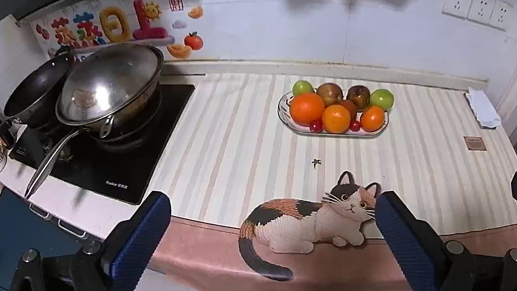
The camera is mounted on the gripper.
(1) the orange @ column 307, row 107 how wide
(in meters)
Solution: 0.082 meters.
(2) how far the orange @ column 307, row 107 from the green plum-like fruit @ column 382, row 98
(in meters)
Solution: 0.187 meters.
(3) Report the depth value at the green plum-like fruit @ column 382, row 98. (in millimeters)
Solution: 572 millimeters.
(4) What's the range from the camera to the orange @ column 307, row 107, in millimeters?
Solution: 558 millimeters.
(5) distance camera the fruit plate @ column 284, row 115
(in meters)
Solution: 0.614 meters.
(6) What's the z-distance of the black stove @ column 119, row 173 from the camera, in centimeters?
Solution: 52.9 centimeters.
